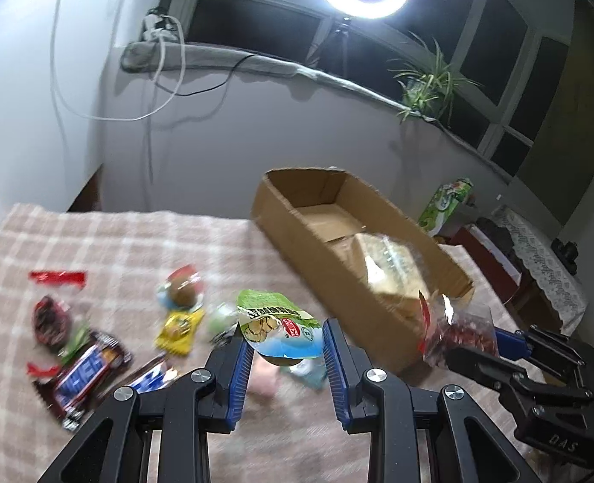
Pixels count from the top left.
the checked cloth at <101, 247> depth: 21.3 cm
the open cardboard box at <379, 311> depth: 19.7 cm
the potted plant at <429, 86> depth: 57.9 cm
